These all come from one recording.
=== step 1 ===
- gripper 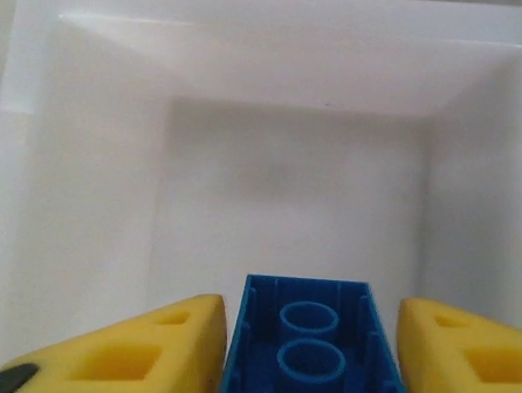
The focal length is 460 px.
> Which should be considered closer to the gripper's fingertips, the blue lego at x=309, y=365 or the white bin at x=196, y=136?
the blue lego
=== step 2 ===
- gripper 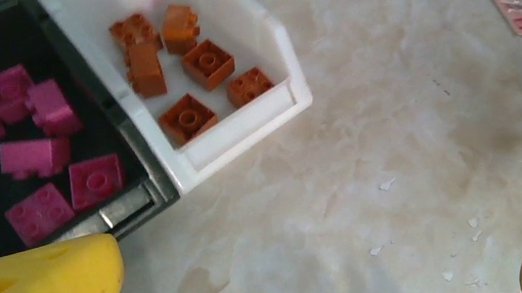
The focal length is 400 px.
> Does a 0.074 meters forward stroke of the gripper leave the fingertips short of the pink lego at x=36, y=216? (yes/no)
yes
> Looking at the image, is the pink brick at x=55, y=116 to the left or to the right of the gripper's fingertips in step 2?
left
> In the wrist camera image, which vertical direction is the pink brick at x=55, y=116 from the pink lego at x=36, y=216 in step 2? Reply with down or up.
up
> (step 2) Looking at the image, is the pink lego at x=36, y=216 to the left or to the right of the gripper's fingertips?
left
